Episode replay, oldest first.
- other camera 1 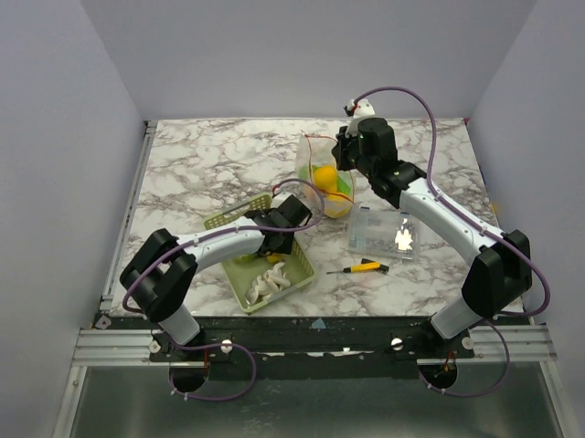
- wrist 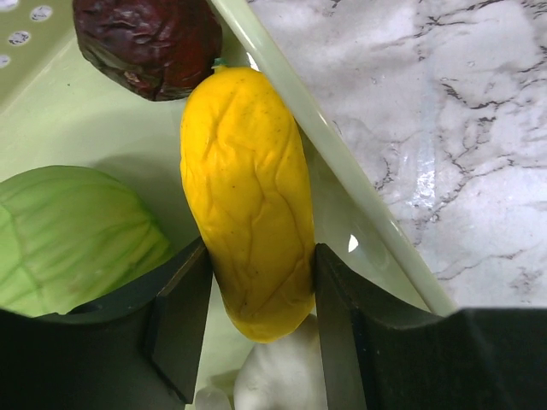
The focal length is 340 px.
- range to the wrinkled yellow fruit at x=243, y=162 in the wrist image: 4.4 inches.
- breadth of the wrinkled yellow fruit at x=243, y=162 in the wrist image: 1.7 inches.
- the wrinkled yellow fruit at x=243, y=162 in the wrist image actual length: 4.2 inches.
